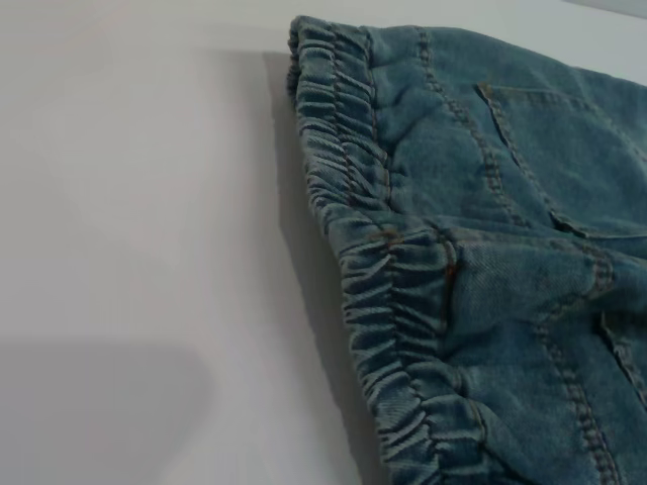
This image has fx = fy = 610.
Prompt: What depth does the camera see the point at (x=285, y=291) at, in mm? A rough figure will do. Reply in plain English.
Response: Approximately 228 millimeters.

Prompt: What depth does the camera see the point at (x=257, y=187) at, in mm? A rough figure will do. Reply in plain English.
Response: Roughly 252 millimeters from the viewpoint.

Prompt: Looking at this photo, what's the depth of the point at (x=243, y=166), in mm? A rough figure will do. Reply in plain English.
Response: Maybe 257 millimeters.

Prompt: I want to know how far the point at (x=235, y=342) is from the camera. [mm] A rough figure will do. Reply in plain English.
Response: It's about 210 millimeters away.

Prompt: Under 90 millimeters from the camera, the point at (x=279, y=302)?
Response: No.

Prompt: What is the distance between the camera and the point at (x=324, y=382), in mm? A rough figure will do. Reply in plain English.
Response: It's 216 millimeters away.

Prompt: What's the distance from my viewpoint to the point at (x=115, y=288), in mm? A rough figure will do. Reply in plain English.
Response: It's roughly 206 millimeters from the lens.

